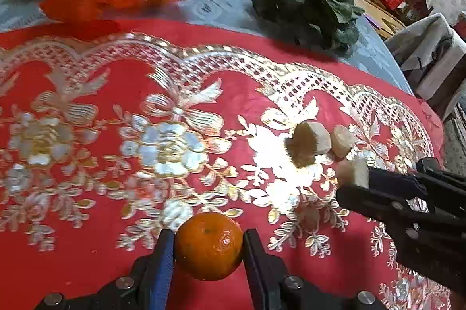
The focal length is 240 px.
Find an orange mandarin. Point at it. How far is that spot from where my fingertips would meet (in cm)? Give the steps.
Where the fingertips would meet: at (208, 235), depth ≈ 13.1 cm
Orange mandarin: at (209, 246), depth ≈ 10.6 cm
Ahead = object depth − fingertip depth = 10.6 − 13.1 = -2.5 cm
Right of the fingertips ≈ 0.1 cm
Down from the fingertips ≈ -0.1 cm
Distance = √(ahead² + right² + down²) = √((-2.5)² + 0.1² + (-0.1)²) = 2.5 cm
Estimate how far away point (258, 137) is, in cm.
20.7
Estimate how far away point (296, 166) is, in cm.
20.4
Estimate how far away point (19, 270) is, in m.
0.126
